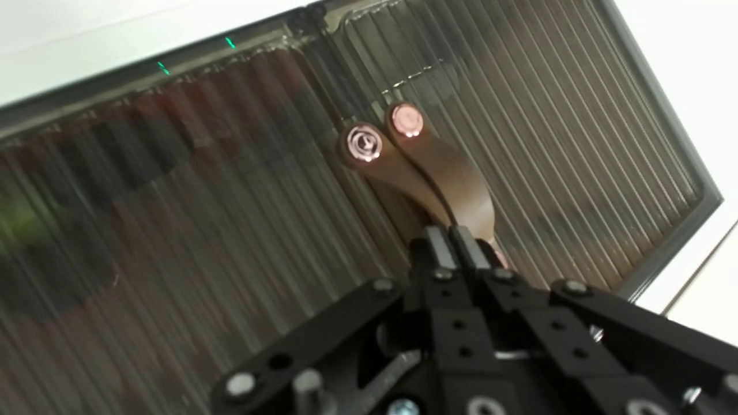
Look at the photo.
What is the distance between the camera and the spot at pixel <437, 72>? Tell me briefly. Estimated at 21.2 cm.
distance from camera to the spot at pixel <119, 231>? Tell me briefly. It's about 14.8 cm away.
For this photo, is the spot at pixel <568, 87> or the spot at pixel <484, 396> closer to the camera? Tell me briefly. The spot at pixel <484, 396>, I think.
The spot at pixel <124, 160> to the spot at pixel <484, 396>, how far? Tell me briefly. Estimated: 14.3 cm.
Which one is deeper in the image, the spot at pixel <503, 357> or the spot at pixel <124, 160>? Tell me briefly. That would be the spot at pixel <124, 160>.
